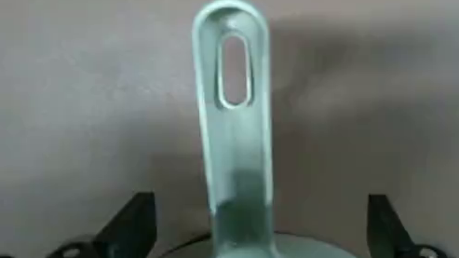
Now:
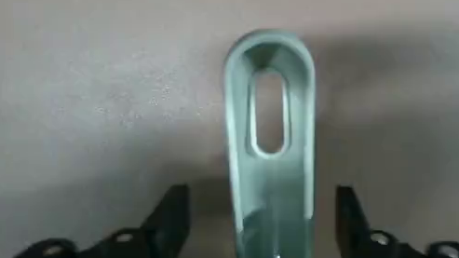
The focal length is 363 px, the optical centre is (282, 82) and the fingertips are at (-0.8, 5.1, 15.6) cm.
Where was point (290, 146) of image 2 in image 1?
[253, 100]
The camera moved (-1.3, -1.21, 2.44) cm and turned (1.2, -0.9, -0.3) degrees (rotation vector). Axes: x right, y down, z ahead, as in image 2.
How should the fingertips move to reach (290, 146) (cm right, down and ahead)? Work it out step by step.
In image 1: (253, 100)
Lens distortion: small
Without the rotation = (253, 100) rotated by (-1.2, 0.9, 0.3) degrees = (259, 107)
Parallax in y = 107 - 146 = -39 px
Pixels from centre = 107 - 82 = 25 px
Depth = (focal length · move down - pixels from centre · move ahead) / parallax = (363 · (-1.21) - 25 · 2.44) / (-39) = (-439.23 - 61) / (-39) = -500.23 / (-39) = 12.8 cm
Right of the camera = (x - centre x) · depth / focal length = (290 - 282) · 12.8 / 363 = 0.3 cm
Down from the camera = (y - centre y) · depth / focal length = (146 - 82) · 12.8 / 363 = 2.3 cm
Offset = (right, down, depth) - fingertips = (0.3, 2.3, 12.8) - (-0.8, 5.1, 15.6) = (1.1, -2.8, -2.8) cm
Between the fingers? no
